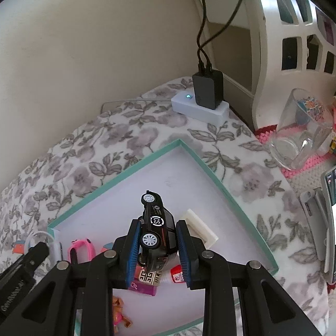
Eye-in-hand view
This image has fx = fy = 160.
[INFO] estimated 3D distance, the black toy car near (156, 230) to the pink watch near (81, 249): 7.8 inches.
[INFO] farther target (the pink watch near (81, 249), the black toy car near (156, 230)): The pink watch.
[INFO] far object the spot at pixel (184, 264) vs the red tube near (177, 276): The red tube near (177, 276).
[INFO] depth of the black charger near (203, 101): 10.5 inches.
